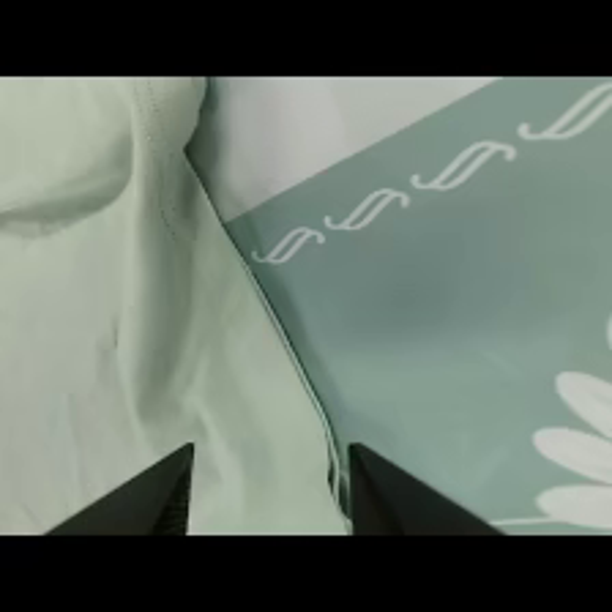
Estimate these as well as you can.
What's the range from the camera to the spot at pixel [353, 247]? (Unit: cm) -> around 23.0 centimetres
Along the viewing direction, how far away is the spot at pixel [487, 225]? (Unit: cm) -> around 19.9 centimetres
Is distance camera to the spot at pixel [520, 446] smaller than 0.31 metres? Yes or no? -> yes
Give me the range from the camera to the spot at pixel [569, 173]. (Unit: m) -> around 0.182 metres
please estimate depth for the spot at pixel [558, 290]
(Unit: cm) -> around 19.3 centimetres
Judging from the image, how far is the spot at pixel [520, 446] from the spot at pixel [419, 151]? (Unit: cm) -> around 10.5 centimetres
